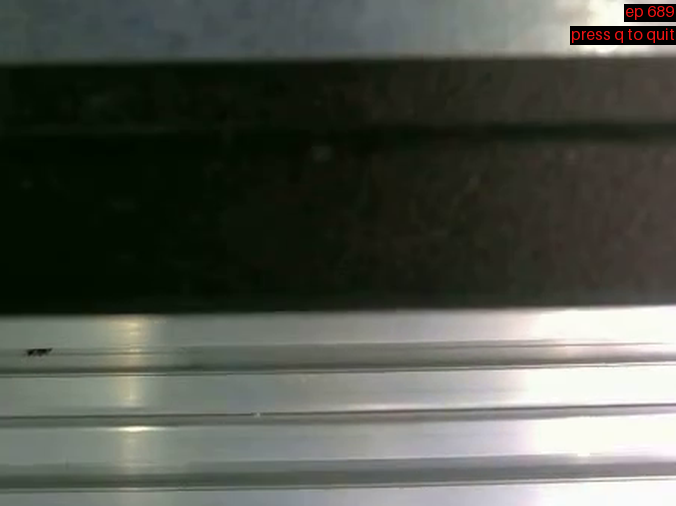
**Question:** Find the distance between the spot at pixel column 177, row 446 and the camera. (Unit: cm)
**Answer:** roughly 20.8 centimetres

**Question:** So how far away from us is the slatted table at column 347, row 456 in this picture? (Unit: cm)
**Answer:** roughly 20.7 centimetres

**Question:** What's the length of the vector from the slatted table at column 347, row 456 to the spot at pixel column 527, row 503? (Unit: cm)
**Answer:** roughly 6.4 centimetres

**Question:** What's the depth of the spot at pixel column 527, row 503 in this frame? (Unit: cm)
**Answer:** roughly 20.2 centimetres

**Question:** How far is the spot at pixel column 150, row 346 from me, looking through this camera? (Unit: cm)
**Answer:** roughly 21.5 centimetres

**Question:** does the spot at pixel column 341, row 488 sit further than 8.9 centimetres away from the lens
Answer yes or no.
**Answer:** yes

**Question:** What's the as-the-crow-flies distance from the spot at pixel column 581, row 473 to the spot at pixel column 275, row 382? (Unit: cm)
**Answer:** roughly 11.1 centimetres

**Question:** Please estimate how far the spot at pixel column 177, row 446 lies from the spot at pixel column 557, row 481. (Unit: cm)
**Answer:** roughly 13.2 centimetres

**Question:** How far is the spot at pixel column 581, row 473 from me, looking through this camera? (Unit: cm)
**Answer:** roughly 20.4 centimetres

